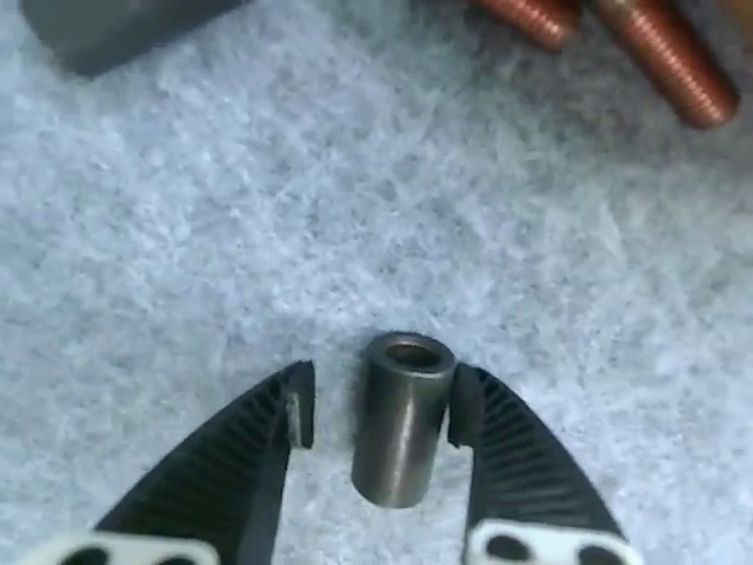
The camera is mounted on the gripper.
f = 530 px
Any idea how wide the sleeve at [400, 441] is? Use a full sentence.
To fit around the sleeve at [400, 441], the fingers should spread 1.9 centimeters.
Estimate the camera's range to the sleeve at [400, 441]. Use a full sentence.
From the viewpoint of this photo, the sleeve at [400, 441] is 10.9 centimeters away.
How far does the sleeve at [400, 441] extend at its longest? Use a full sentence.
Measured end to end, the sleeve at [400, 441] is approximately 3.8 centimeters.
